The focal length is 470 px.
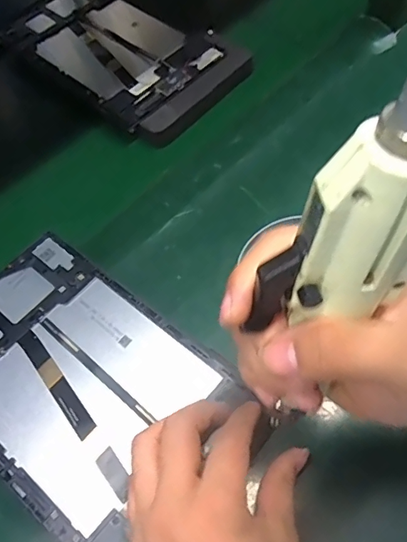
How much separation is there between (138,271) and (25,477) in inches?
7.12

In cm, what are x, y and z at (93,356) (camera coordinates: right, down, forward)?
(-8.0, 6.2, 34.0)

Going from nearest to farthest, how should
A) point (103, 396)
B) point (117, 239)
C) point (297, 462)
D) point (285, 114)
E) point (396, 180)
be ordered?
point (396, 180) < point (297, 462) < point (103, 396) < point (117, 239) < point (285, 114)

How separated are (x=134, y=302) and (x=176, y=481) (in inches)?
6.04

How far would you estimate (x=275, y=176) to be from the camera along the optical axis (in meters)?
0.451

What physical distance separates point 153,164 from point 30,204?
0.421ft

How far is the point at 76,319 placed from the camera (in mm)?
356

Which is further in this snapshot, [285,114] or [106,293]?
[285,114]

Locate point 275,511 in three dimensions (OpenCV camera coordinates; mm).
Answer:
(41, 136, 261)

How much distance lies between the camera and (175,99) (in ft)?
1.603

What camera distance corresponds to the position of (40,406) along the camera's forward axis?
32.4cm

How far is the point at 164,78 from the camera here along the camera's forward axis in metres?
0.502

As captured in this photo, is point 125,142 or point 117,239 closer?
point 117,239

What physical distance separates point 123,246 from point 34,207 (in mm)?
113

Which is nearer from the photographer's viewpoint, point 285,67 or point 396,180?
point 396,180

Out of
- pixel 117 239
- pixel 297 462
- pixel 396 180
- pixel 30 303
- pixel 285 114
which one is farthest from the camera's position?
pixel 285 114

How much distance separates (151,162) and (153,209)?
0.205 feet

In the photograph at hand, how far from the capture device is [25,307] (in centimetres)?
36.5

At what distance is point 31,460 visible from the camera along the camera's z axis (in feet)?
1.003

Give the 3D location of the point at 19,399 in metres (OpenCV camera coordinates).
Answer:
(-0.130, 0.090, 0.327)

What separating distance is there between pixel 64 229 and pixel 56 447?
0.695 ft

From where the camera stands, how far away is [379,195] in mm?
137

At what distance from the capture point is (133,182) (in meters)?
0.455
